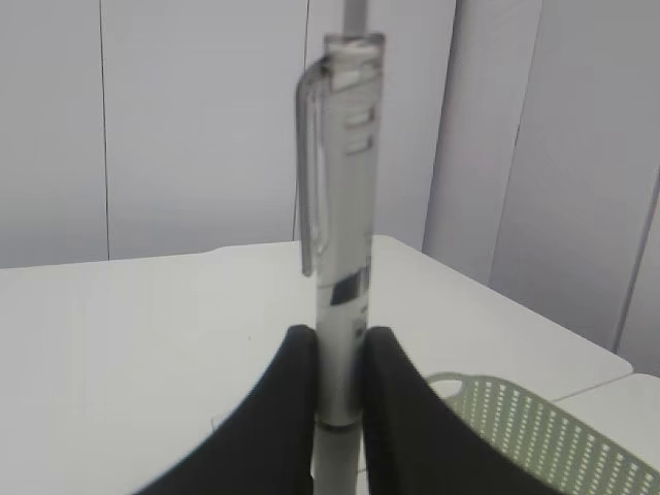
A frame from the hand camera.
Prompt: Checking: how far is the spot at pixel (129, 304) from my camera right now?
Response: The camera is 72.3 cm from the spot at pixel (129, 304).

Prompt: How far is the spot at pixel (563, 189) away from the spot at pixel (127, 260)?
Response: Somewhere around 85.9 cm.

Prompt: Where along the depth axis is the spot at pixel (424, 139), counting from the camera?
Response: About 130.5 cm from the camera.

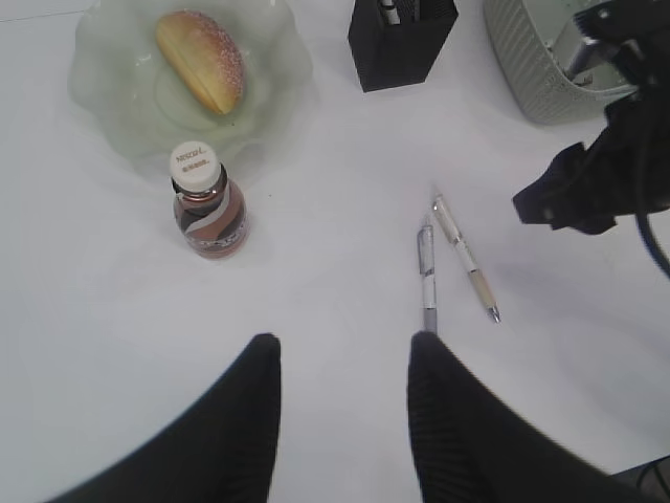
Prompt: Checking: how far is the pen holder seen at (403, 48) from my camera right now?
Response: The camera is 49.2 cm from the pen holder seen at (403, 48).

Prompt: How far is the pen holder seen at (403, 48) away from the spot at pixel (473, 313)?
Response: Somewhere around 26.4 cm.

Prompt: Where along the depth axis is the spot at pixel (473, 313), counting from the camera?
Response: About 50.6 cm from the camera.

